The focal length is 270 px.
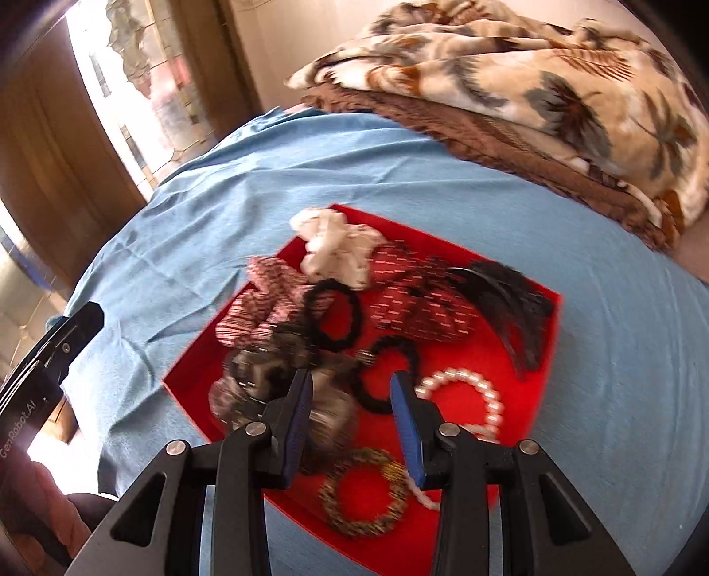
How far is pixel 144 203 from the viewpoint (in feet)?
2.220

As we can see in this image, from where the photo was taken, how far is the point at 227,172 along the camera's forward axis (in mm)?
421

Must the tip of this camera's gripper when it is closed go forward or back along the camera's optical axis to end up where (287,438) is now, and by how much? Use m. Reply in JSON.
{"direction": "back", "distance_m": 0.058}

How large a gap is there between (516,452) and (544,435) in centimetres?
13.7

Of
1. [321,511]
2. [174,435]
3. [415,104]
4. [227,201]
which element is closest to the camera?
[321,511]

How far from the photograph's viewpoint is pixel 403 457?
156mm

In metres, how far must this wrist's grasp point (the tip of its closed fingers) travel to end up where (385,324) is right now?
0.063

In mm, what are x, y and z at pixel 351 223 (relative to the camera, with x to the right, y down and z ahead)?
(2, -81, 263)

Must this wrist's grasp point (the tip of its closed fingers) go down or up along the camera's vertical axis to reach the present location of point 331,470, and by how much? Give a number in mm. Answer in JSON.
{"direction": "down", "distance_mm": 71}

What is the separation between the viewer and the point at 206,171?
450mm

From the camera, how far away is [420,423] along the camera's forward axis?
0.085m

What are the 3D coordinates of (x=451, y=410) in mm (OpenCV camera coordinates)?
(71, 73, 169)

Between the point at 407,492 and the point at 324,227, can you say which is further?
the point at 324,227

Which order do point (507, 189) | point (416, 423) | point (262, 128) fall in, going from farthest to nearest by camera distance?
point (262, 128)
point (507, 189)
point (416, 423)

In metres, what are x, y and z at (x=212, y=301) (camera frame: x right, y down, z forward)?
(-0.140, -0.004, 0.251)

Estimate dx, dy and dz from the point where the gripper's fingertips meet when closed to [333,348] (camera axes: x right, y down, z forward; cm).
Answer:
(-1.3, -0.6, 6.2)

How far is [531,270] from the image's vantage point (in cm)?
23.0

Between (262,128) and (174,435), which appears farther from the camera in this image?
(262,128)

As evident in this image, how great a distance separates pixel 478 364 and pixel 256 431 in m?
0.169

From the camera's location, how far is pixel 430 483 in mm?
62

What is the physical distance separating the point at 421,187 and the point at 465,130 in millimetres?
171

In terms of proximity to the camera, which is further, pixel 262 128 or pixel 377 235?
pixel 262 128

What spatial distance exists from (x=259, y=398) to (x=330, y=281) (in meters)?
0.101

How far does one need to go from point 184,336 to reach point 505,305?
28.5 cm

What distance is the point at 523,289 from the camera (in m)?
0.178

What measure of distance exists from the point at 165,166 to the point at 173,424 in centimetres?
92.7

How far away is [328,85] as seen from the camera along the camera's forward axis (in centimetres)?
47.6
